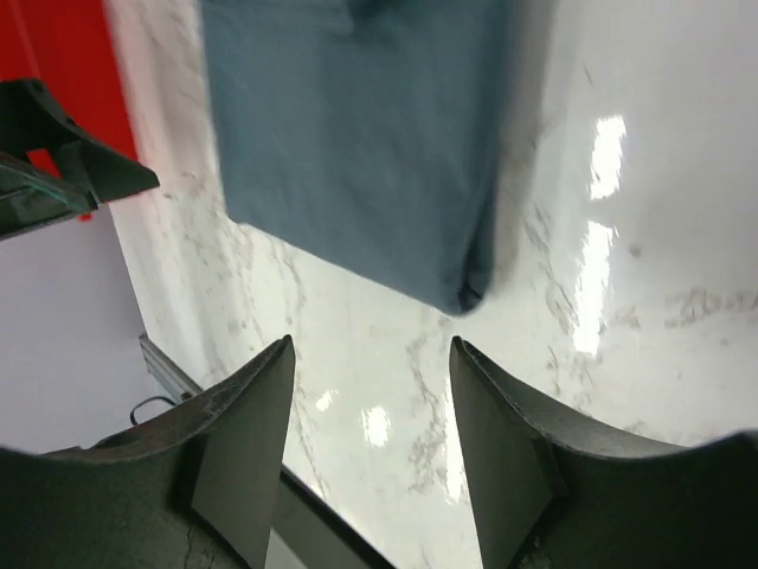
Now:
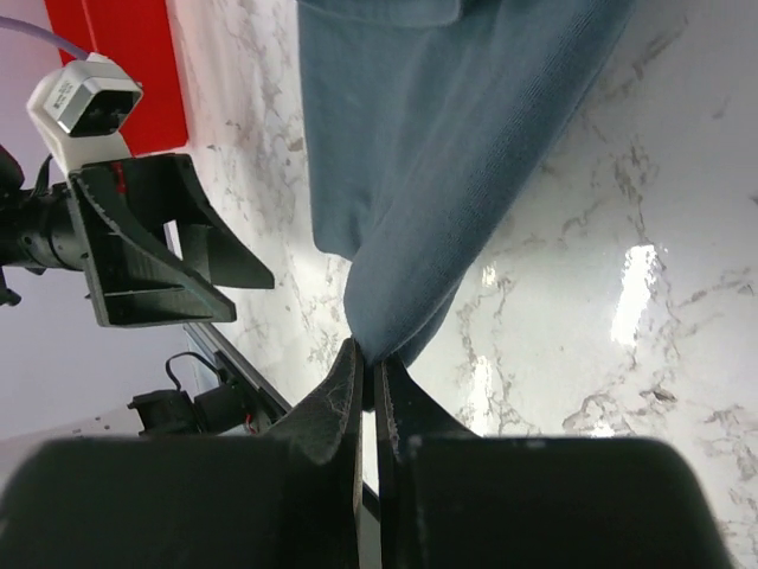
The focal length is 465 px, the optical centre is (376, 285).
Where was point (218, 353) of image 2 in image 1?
[185, 395]
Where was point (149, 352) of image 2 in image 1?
[115, 400]
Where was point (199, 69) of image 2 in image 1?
[153, 125]
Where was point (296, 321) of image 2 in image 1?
hidden
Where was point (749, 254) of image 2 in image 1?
[632, 295]
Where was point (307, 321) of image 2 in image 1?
hidden
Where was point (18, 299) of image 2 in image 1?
out of view
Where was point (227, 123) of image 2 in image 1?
[184, 176]
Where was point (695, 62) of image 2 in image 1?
[574, 141]
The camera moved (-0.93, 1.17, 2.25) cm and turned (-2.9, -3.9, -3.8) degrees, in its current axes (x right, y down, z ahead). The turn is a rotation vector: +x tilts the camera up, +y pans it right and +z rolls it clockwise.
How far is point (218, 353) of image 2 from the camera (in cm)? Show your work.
In image 1: (185, 395)
Lens distortion: small
Without the rotation = (185, 395) rotated by (2.9, 3.9, 3.8) degrees = (217, 357)
Shift in y = 357 − 353 = 4 px, too small to triangulate
Estimated depth ≈ 71.2 cm
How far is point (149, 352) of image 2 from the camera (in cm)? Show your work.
In image 1: (115, 400)
Lens distortion: small
Without the rotation = (115, 400) rotated by (2.9, 3.9, 3.8) degrees = (152, 356)
Shift in y = 356 − 352 = 4 px, too small to triangulate
Estimated depth ≈ 88.6 cm
